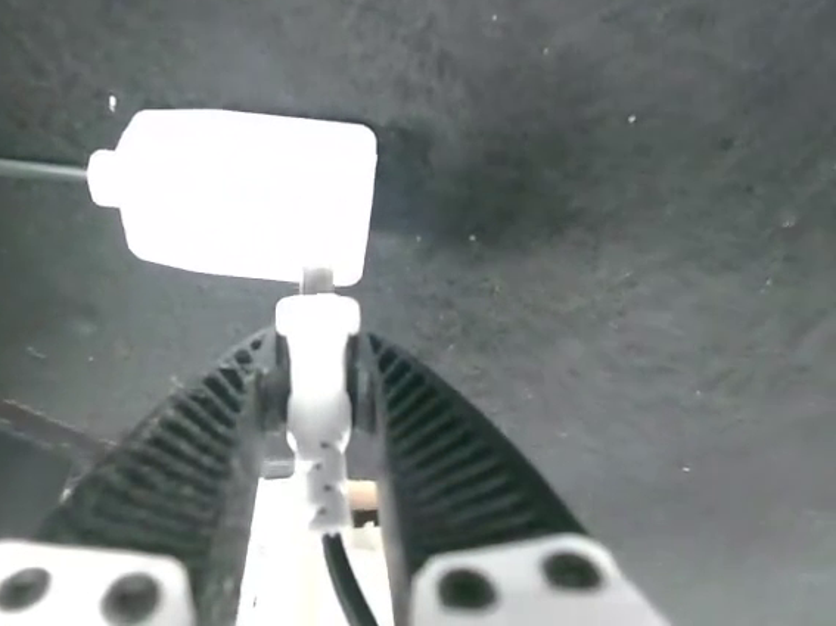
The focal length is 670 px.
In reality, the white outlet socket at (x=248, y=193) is three centimetres wide.
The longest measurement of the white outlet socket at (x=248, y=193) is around six centimetres.
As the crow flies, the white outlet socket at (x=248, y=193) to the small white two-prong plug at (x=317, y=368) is four centimetres.
